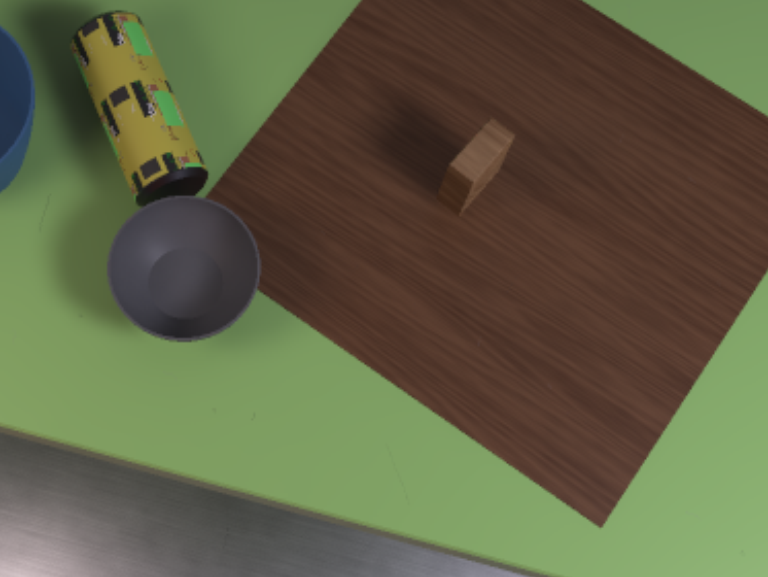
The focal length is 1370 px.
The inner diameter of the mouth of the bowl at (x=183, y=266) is 9.7 cm.
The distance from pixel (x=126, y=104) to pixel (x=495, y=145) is 24.8 cm.
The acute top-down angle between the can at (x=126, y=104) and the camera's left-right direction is 66 degrees.
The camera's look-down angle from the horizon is 71 degrees.
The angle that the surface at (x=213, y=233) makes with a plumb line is 42 degrees.
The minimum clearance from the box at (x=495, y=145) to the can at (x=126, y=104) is 15.9 cm.
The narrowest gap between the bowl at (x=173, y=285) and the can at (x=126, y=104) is 0.5 cm.
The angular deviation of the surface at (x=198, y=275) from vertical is 90 degrees.
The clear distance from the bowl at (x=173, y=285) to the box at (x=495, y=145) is 13.5 cm.
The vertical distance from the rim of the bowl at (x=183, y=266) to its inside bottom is 3.4 cm.
